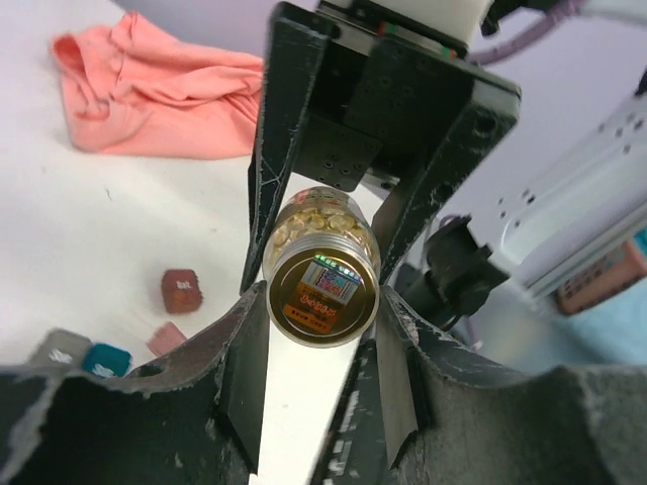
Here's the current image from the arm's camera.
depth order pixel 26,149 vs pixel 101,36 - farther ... pixel 101,36
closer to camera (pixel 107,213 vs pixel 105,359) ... pixel 105,359
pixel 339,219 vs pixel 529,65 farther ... pixel 529,65
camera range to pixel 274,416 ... 47 mm
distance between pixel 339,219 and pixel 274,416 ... 118 mm
